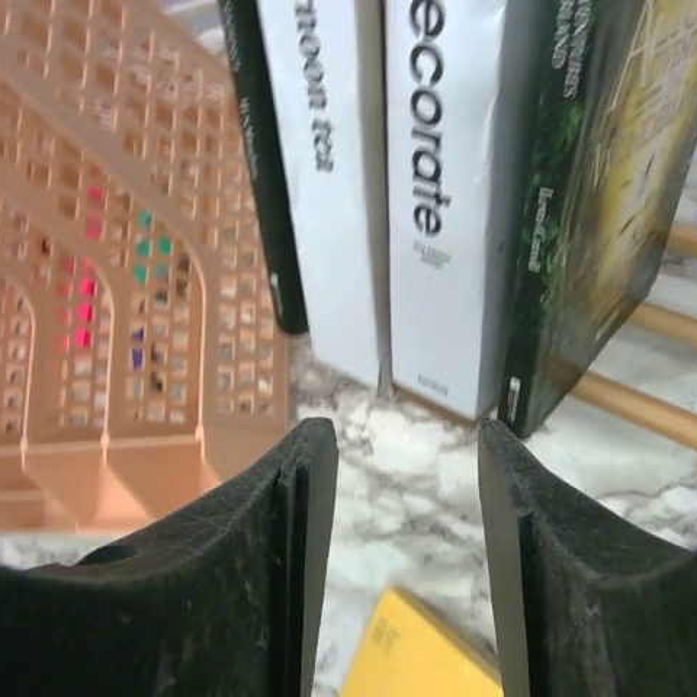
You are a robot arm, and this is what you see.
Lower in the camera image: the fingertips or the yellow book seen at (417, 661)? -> the yellow book seen at (417, 661)
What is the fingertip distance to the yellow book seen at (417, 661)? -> 26.8 centimetres
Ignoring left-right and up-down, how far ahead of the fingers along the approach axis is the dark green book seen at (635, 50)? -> 10.4 centimetres
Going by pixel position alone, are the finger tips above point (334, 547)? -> yes
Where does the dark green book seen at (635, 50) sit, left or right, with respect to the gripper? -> right
